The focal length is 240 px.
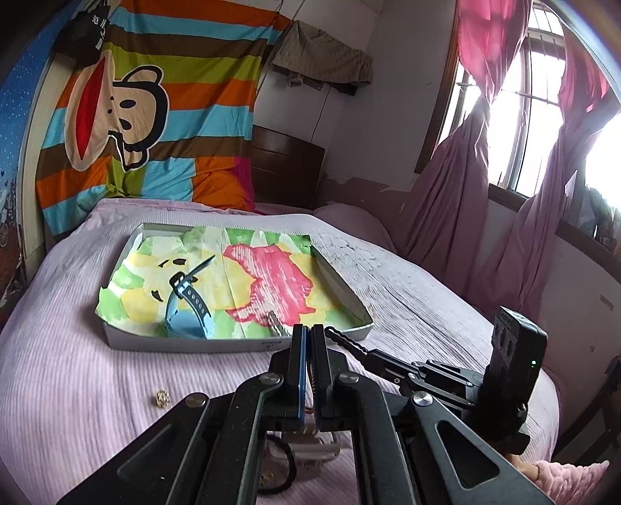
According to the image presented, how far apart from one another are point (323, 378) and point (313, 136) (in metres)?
1.934

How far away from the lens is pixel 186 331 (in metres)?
0.223

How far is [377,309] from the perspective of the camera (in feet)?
1.360

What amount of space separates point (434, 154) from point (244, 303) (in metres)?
1.217

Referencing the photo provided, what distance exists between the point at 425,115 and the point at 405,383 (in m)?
1.472

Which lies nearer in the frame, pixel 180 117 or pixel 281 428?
pixel 281 428

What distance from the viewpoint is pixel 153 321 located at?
232mm

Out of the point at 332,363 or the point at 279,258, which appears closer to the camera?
the point at 332,363

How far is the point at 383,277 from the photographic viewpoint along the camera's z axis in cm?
50.4

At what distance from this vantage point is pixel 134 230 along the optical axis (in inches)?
12.25

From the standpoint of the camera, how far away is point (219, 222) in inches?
19.12

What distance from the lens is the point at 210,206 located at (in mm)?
1101

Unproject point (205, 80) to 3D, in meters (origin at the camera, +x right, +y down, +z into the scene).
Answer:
(-0.628, -1.179, 1.031)

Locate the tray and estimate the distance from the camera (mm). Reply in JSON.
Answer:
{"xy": [241, 343], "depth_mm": 233}

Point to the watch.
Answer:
[188, 306]

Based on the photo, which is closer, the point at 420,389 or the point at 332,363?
the point at 332,363

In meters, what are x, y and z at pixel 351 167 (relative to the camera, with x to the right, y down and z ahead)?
(0.327, -0.748, 1.595)

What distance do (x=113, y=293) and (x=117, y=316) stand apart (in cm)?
3.0

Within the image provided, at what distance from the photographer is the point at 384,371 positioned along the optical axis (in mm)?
191
